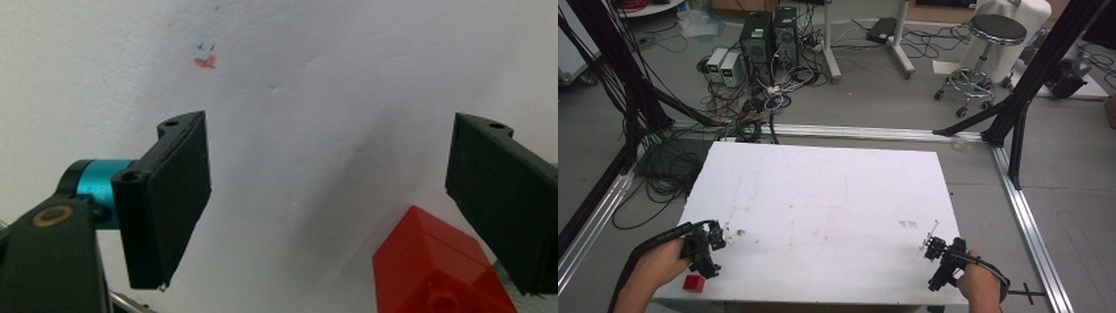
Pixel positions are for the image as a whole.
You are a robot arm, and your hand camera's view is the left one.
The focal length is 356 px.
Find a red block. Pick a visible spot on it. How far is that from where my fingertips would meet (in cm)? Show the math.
Where the fingertips would meet: at (323, 140), depth ≈ 11.4 cm
Red block: at (438, 268), depth ≈ 10.9 cm
Forward = object depth − fingertip depth = 10.9 − 11.4 = -0.5 cm
Right of the fingertips ≈ 3.5 cm
Down from the fingertips ≈ 3.9 cm
Distance = √(forward² + right² + down²) = √((-0.5)² + 3.5² + 3.9²) = 5.3 cm
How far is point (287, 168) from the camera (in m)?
0.147
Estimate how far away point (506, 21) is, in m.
0.121
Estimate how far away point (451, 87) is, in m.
0.129
